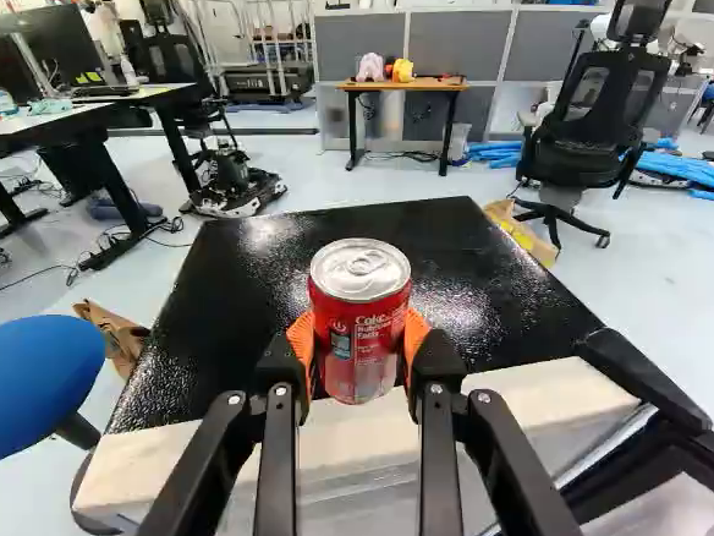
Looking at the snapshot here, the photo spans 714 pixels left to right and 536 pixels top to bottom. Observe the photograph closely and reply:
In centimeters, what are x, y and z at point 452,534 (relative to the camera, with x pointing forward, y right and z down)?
(7.8, 2.6, 7.3)

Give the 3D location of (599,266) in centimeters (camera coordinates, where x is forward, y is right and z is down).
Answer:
(164.6, 137.5, -0.9)

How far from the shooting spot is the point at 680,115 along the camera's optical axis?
2.757 metres

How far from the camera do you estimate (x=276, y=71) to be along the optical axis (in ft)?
14.977

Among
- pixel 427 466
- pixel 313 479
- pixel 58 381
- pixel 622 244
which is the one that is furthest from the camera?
pixel 622 244

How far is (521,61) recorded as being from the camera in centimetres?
252.6

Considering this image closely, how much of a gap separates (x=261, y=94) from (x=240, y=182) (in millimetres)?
3486

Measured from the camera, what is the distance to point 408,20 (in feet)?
7.794

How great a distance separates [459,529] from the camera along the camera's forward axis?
79mm

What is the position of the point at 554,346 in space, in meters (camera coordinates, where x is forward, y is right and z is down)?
(0.279, 0.189, 0.076)

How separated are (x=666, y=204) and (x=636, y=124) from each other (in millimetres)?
1347

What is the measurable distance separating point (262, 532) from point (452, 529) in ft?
0.172

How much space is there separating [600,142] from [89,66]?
2.702 m

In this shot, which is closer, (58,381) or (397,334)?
(397,334)

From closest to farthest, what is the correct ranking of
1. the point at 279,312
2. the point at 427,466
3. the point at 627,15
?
the point at 427,466 < the point at 279,312 < the point at 627,15

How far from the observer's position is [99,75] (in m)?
1.604

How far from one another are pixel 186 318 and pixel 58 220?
2.890m

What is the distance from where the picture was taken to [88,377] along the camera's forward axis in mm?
536

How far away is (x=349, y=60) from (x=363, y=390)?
3.060 metres

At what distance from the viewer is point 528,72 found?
257.2cm

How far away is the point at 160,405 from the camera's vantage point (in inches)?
9.46

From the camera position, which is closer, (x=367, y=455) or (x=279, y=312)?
(x=367, y=455)

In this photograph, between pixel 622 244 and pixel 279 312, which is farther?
pixel 622 244
